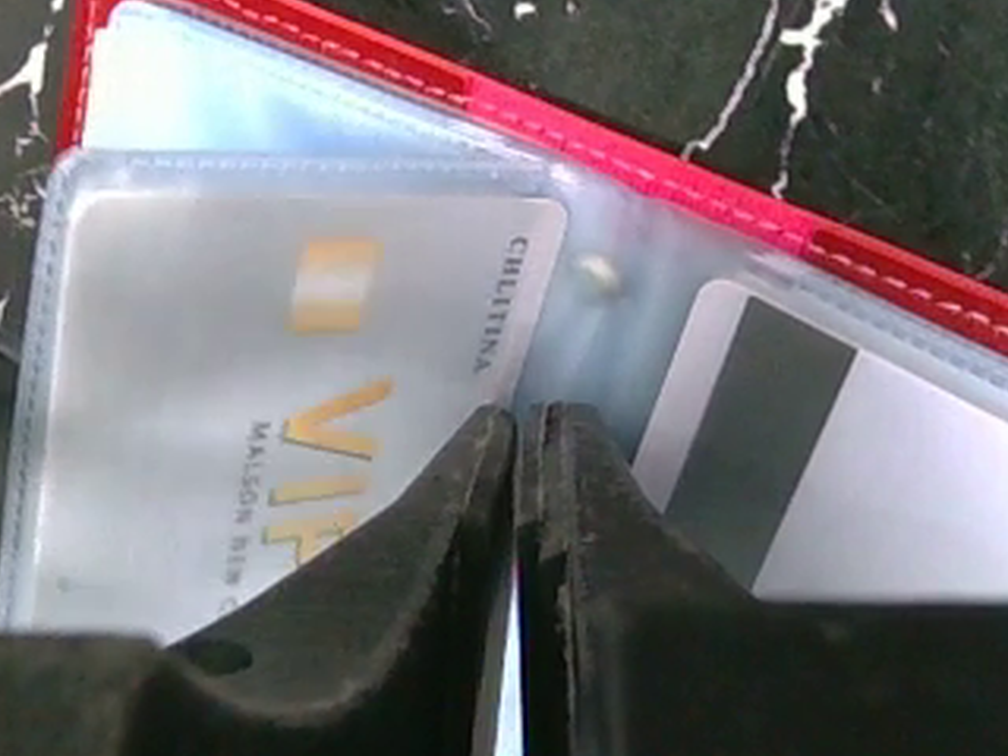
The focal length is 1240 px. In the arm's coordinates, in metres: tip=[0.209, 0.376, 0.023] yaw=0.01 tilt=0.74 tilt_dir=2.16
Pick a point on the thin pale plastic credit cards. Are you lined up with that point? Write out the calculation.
Thin pale plastic credit cards: at (278, 433)
Going straight down, the gripper lands at: (523, 423)
Error right in the image ≈ -0.015 m
Error up in the image ≈ 0.006 m
Image right, in the arm's axes = (cos(yaw), sin(yaw)) = (cos(0.01), sin(0.01)) = (1.000, 0.010)
Image up, in the arm's axes = (-sin(yaw), cos(yaw)) = (-0.010, 1.000)
Move = error right · image right + error up · image up = -0.015 · (1.000, 0.010) + 0.006 · (-0.010, 1.000) = (-0.015, 0.006) m
New position = tip + move = (0.209, 0.376) + (-0.015, 0.006) = (0.194, 0.382) m
Length of the move = √((-0.015)² + 0.006²) = 0.016 m
Lined up (within 0.02 m)? 0.016 < 0.02, so yes
